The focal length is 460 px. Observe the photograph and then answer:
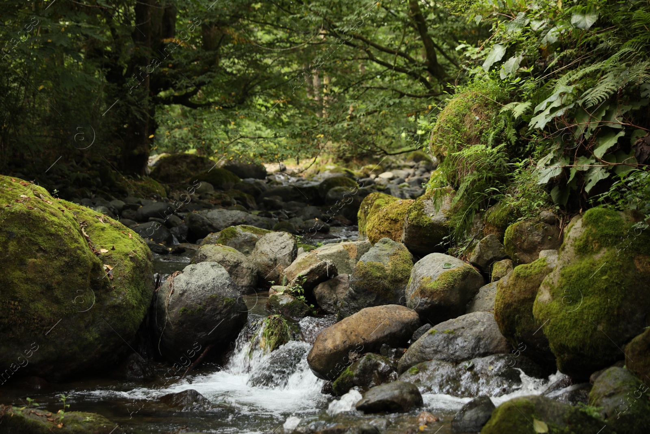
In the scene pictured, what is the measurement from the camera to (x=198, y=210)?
1377 centimetres

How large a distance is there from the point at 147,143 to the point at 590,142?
14.2 m

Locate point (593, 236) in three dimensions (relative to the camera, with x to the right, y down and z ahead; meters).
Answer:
(2.33, 0.17, 4.02)

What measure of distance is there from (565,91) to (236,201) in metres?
12.5

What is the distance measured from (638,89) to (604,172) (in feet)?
2.68

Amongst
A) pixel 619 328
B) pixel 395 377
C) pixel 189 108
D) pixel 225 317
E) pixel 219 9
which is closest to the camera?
pixel 619 328

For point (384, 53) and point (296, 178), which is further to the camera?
point (296, 178)

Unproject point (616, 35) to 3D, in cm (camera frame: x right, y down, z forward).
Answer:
(298, -185, 475)

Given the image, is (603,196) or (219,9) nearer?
(603,196)

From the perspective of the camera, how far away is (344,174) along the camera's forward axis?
71.8 ft

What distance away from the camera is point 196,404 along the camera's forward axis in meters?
4.52

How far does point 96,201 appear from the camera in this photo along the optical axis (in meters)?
12.1

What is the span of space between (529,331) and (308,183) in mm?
16946

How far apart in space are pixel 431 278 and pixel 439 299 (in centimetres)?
29

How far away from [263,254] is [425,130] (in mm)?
4097

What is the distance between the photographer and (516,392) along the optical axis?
13.6 feet

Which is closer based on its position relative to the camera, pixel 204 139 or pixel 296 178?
pixel 204 139

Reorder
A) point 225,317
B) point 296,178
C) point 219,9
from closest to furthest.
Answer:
point 225,317 < point 219,9 < point 296,178

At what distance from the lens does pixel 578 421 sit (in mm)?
3020

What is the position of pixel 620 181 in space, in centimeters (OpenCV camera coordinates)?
(255, -31, 401)

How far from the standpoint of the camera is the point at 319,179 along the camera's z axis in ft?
73.5

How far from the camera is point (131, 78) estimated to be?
44.5 feet

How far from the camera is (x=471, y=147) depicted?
5.81 metres
